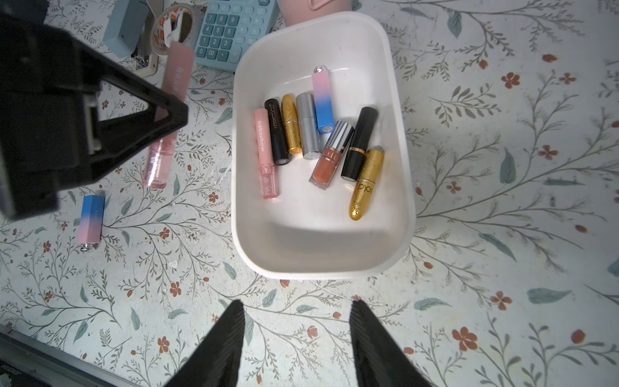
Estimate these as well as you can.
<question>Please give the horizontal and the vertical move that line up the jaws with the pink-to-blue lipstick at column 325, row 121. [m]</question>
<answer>Right: 0.028 m, up: 0.039 m</answer>
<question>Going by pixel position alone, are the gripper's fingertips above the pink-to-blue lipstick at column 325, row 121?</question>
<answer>No</answer>
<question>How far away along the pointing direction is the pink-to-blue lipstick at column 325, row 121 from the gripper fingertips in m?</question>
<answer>Approximately 0.204 m</answer>
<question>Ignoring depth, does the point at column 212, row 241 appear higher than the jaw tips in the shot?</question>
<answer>Yes</answer>
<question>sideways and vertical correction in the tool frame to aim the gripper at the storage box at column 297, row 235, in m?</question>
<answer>Left: 0.005 m, down: 0.075 m</answer>
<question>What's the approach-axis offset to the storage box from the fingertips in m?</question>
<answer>Approximately 0.148 m</answer>
